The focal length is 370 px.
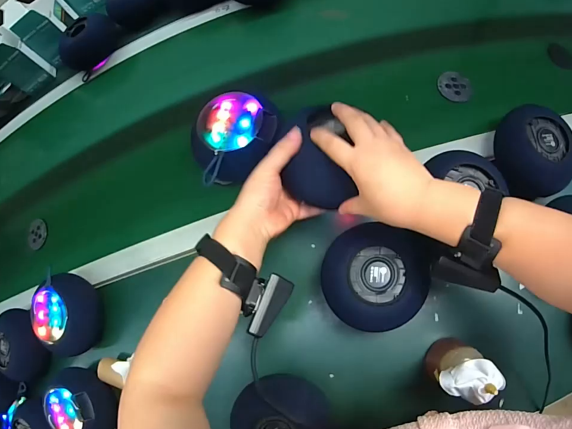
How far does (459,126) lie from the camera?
1.673 ft

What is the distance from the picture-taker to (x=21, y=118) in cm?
69.7

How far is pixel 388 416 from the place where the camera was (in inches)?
16.75

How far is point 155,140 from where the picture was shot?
0.656m

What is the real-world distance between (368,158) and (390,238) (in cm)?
12.2

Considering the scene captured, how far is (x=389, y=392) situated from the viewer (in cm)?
44.2

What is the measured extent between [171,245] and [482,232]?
439 mm

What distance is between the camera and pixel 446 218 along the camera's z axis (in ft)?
0.973

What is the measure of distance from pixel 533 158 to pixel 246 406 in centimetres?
49.5

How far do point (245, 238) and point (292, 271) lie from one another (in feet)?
0.547

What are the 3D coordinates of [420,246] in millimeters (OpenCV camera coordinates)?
(160, 36, 413)

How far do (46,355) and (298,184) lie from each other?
56.4 centimetres

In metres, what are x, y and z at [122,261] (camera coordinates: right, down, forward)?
(-0.272, 0.072, 0.562)

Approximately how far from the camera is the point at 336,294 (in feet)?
1.367

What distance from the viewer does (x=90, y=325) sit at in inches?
21.50

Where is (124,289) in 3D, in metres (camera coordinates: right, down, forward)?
(-0.266, 0.117, 0.553)

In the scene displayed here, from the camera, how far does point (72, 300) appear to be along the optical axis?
1.805 ft
